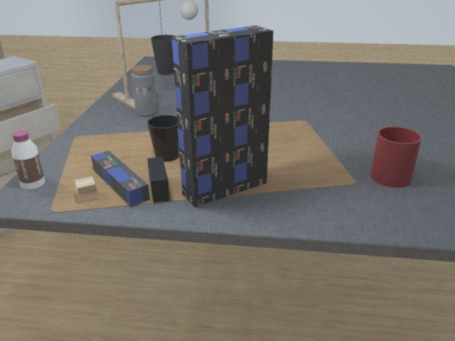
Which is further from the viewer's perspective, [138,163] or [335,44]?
[335,44]

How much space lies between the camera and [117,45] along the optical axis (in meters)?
5.058

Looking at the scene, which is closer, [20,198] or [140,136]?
[20,198]

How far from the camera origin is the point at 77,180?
908 mm

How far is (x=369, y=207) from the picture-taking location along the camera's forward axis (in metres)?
0.887

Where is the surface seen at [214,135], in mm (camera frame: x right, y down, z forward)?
(-25, -66, 837)

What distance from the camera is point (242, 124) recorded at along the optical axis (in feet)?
2.828

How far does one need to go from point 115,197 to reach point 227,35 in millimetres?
401

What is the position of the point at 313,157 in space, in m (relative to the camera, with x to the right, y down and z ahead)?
(0.207, -0.032, 1.072)

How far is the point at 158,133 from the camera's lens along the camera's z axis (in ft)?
3.311

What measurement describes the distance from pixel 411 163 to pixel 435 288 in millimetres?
986

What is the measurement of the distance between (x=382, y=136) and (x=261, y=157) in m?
0.282

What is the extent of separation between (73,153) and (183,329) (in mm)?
768

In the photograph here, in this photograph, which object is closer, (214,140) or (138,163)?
(214,140)

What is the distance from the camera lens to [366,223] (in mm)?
840

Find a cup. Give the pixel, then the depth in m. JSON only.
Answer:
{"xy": [164, 136], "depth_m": 1.013}

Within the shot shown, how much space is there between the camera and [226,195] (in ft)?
3.013

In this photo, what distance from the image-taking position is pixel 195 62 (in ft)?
2.465
